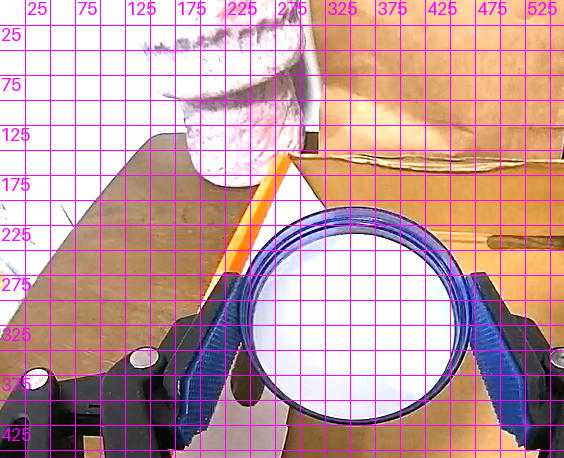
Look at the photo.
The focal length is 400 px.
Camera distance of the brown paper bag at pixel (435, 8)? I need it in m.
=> About 0.23m.
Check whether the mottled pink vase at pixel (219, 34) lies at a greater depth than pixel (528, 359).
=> Yes.
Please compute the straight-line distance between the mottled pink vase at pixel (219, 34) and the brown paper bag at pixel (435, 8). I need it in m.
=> About 0.15m.
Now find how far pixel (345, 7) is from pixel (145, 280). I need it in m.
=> About 0.25m.
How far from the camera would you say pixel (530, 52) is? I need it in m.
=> About 0.21m.
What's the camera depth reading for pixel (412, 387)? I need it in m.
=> About 0.10m.
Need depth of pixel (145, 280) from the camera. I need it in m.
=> About 0.28m.
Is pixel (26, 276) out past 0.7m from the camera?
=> Yes.
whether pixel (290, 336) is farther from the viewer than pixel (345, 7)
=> No.
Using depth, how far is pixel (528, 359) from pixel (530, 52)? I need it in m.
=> About 0.24m.
